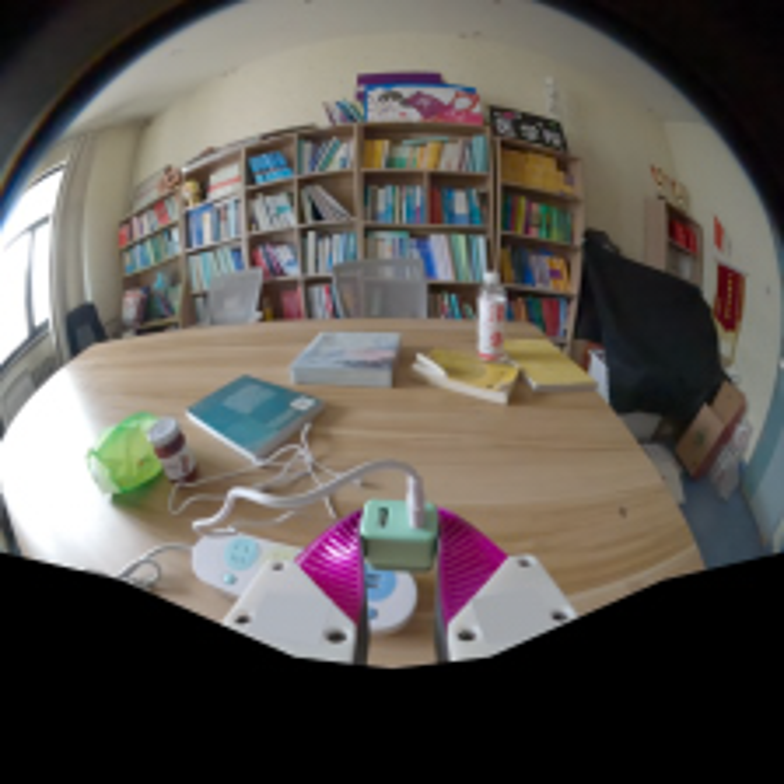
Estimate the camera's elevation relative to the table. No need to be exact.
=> 12 in
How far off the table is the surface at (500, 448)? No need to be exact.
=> 0 in
